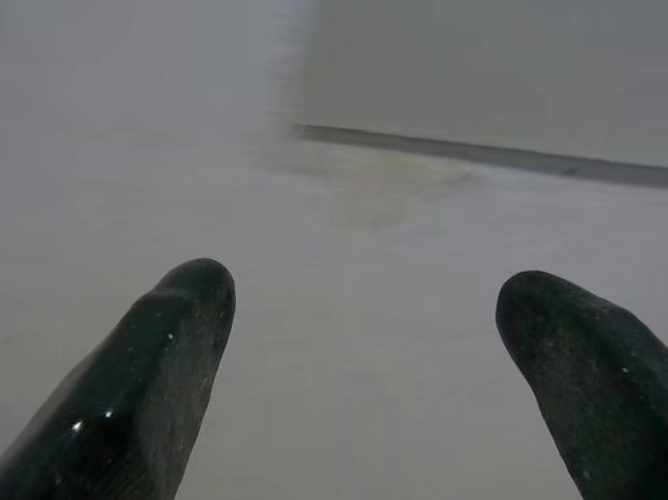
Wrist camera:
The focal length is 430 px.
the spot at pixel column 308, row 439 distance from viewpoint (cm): 31
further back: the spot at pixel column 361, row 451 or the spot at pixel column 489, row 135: spot at pixel column 361, row 451
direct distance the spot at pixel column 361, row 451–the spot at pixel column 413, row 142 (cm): 24
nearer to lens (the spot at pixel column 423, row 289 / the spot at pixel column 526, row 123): spot at pixel column 526, row 123
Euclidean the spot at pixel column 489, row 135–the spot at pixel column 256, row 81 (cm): 11
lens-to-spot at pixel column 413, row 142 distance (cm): 21
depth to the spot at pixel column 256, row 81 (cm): 19
